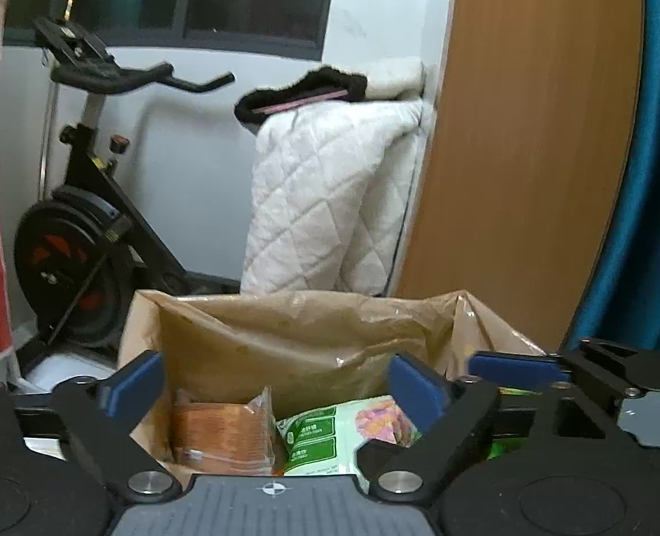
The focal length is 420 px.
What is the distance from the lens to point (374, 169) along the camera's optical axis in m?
0.68

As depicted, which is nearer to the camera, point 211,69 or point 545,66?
point 545,66

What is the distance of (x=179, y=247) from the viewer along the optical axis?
1.18m

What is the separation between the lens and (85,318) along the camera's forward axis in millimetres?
1029

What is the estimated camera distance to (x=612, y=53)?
0.46 meters

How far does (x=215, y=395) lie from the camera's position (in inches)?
12.85

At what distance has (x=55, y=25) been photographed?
74.1 centimetres

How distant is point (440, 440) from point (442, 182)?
1.753ft

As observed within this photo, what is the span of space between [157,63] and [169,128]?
0.672ft

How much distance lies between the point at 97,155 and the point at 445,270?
913 mm

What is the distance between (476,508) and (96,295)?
44.85 inches

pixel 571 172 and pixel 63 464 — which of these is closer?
pixel 63 464

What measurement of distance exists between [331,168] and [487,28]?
1.098 feet

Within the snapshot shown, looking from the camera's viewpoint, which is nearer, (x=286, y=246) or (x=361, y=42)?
(x=286, y=246)

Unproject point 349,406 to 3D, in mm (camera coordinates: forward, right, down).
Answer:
(318, 17, 108)

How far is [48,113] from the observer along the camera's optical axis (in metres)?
0.97

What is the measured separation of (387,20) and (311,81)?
0.37 metres

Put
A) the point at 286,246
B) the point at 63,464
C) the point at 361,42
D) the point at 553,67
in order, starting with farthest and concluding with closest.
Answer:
the point at 361,42 → the point at 286,246 → the point at 553,67 → the point at 63,464

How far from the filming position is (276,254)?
73.4 cm

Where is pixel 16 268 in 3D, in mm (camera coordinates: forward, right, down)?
(991, -919, 9)

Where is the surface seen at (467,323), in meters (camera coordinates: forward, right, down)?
(0.373, 0.128, 0.051)

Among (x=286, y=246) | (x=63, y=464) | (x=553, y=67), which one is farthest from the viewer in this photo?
(x=286, y=246)

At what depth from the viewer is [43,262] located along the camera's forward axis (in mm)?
966
